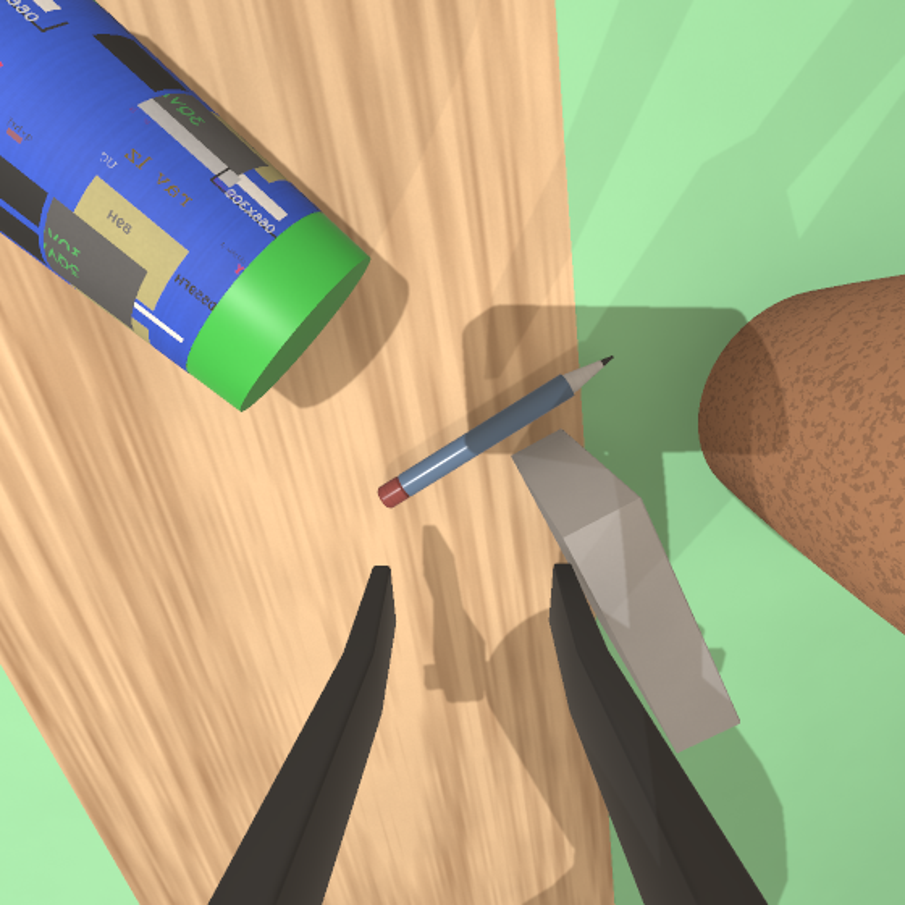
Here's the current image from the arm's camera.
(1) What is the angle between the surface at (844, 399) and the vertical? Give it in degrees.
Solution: 5°
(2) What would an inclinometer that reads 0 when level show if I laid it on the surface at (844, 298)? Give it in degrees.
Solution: 83°
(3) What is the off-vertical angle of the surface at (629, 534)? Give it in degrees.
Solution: 90°
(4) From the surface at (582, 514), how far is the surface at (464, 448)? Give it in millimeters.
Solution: 54 millimeters
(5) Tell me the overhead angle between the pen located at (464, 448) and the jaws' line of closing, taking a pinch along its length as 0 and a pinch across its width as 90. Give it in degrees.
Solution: 30°
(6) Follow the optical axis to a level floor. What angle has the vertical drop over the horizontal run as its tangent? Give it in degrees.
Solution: 71°
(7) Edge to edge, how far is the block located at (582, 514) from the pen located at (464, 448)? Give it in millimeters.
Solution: 9 millimeters
